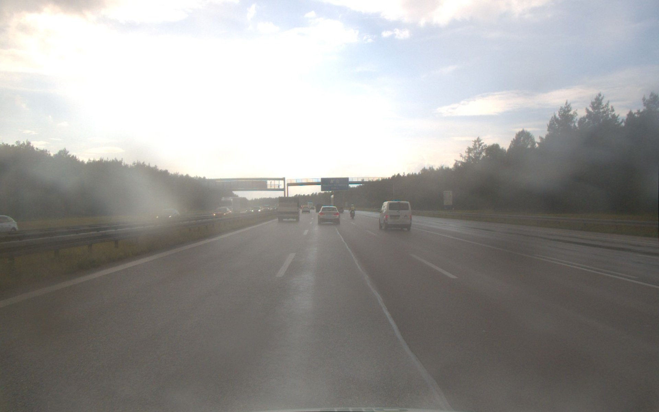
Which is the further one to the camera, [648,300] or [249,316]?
[648,300]

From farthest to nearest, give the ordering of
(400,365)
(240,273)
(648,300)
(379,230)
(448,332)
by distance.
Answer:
(379,230), (240,273), (648,300), (448,332), (400,365)

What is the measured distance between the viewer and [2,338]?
21.7ft

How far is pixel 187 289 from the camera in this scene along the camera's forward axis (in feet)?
33.4

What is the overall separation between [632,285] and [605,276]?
1328 mm

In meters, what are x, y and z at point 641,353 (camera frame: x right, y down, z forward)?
(3.25, 1.52, 5.87)

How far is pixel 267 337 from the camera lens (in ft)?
21.5

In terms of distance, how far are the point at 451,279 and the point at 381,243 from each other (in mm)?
21878

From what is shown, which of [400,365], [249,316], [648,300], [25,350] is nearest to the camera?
[400,365]

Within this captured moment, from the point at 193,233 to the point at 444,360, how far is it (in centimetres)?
2212

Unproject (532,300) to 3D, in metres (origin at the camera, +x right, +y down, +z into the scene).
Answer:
(3.26, 1.54, 9.14)

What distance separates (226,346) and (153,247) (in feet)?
45.1

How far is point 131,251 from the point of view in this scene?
55.6ft

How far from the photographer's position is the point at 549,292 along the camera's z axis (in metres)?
10.1

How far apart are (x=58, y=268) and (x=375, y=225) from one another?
77.0 feet

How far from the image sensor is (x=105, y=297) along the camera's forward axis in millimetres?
9350

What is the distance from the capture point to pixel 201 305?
8.50 meters

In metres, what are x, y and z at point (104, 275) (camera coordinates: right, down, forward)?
(-5.11, 1.53, 12.26)

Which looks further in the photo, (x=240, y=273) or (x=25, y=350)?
(x=240, y=273)

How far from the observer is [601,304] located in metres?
9.27

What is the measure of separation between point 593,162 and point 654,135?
30.0 ft

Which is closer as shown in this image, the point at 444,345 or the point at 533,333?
the point at 444,345

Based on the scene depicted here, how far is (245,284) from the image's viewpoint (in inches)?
441
